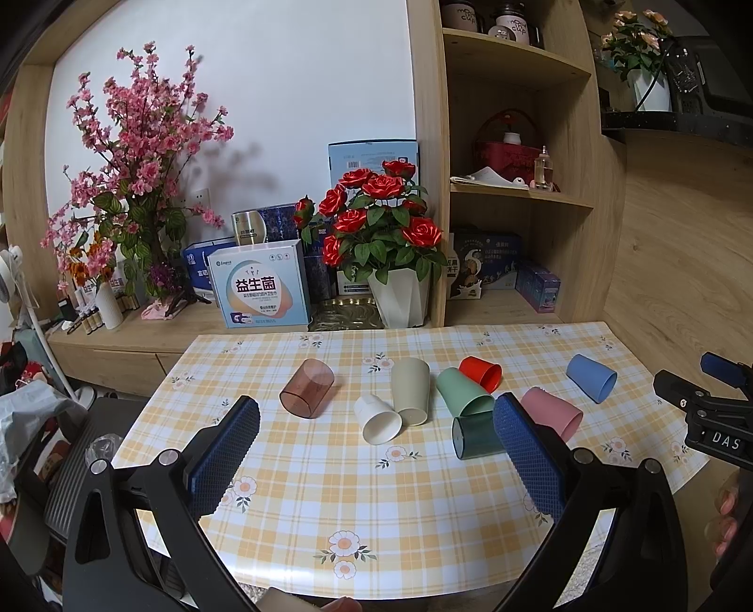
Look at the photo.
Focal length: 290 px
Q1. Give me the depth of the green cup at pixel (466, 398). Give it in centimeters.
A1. Around 42.6 cm.

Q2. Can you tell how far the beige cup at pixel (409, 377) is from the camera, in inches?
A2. Around 19.2 in.

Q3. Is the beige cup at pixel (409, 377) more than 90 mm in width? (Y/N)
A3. N.

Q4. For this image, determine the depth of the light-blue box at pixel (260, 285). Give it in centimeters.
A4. Around 77.5 cm.

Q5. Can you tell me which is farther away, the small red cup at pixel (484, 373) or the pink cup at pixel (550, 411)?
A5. The small red cup.

